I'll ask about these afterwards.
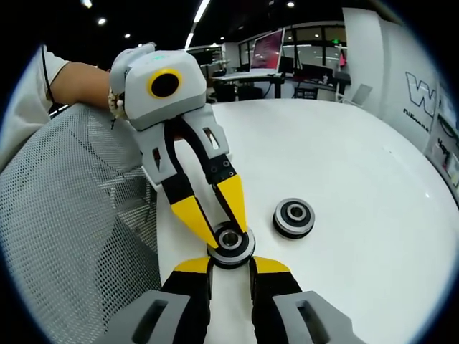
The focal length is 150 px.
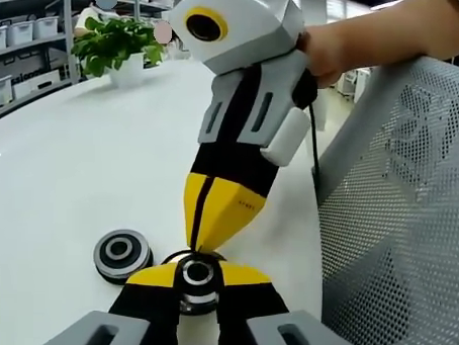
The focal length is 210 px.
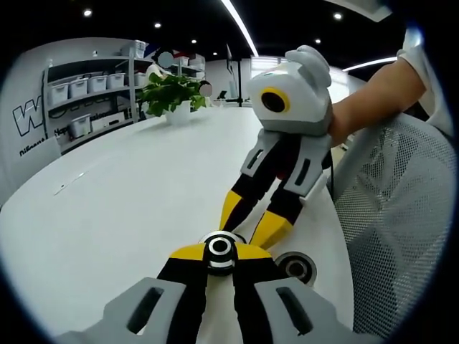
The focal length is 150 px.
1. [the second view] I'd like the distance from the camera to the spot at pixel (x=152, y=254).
14.4cm
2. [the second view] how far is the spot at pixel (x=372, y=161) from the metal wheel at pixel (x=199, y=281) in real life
19.1cm
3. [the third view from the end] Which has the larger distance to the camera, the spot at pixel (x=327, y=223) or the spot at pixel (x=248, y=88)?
The spot at pixel (x=248, y=88)
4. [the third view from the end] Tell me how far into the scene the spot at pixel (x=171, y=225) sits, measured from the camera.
15.8cm
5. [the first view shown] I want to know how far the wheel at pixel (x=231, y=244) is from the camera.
12.5cm
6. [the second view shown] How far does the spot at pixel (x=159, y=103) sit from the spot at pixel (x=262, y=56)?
42.3cm
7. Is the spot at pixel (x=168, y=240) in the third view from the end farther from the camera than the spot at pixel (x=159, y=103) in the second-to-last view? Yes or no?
No
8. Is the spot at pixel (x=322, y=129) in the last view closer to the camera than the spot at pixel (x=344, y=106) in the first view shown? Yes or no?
Yes
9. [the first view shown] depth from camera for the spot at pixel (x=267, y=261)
9.4cm
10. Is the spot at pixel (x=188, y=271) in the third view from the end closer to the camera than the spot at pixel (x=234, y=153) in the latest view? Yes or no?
Yes
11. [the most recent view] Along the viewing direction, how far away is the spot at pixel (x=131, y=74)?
159.8cm
